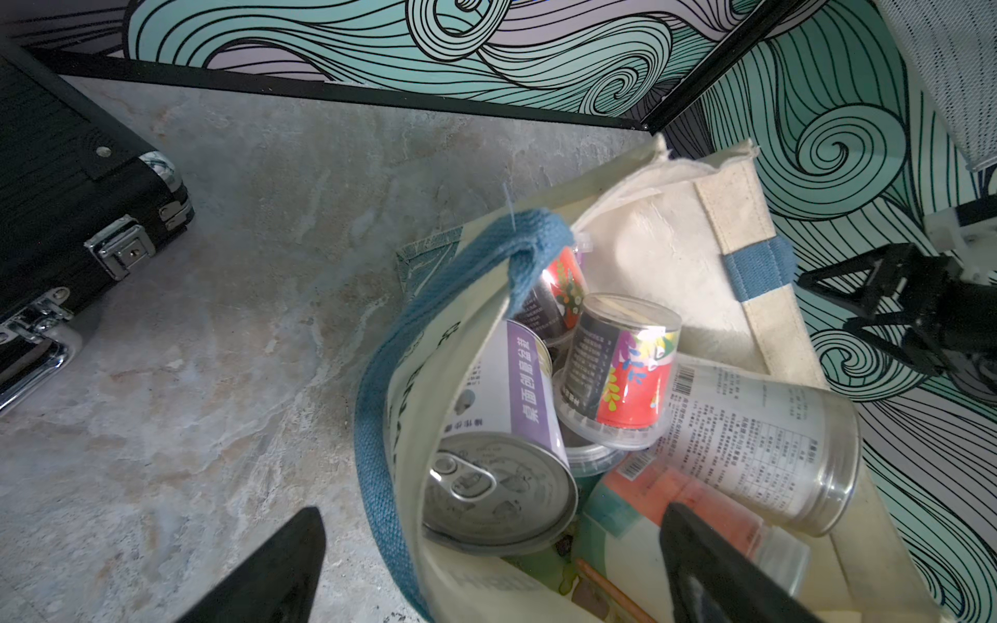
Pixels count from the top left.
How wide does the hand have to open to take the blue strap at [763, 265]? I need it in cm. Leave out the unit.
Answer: 3.6
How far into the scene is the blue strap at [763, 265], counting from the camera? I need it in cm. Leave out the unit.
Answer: 25.4
